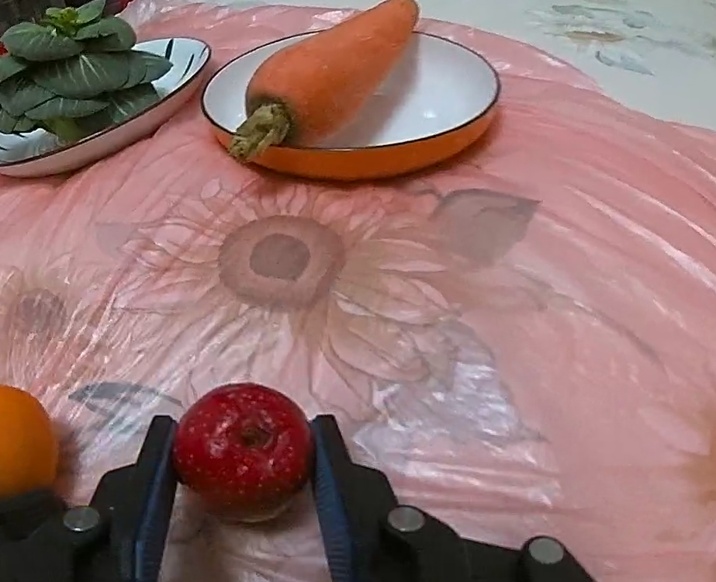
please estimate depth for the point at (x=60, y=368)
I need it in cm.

14.8 cm

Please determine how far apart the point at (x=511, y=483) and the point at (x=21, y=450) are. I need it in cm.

13.8 cm

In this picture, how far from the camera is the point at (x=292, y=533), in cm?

11.6 cm

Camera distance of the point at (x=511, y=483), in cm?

12.2 cm

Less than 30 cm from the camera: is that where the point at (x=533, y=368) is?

Yes

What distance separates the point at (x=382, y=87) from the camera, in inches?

9.8 in

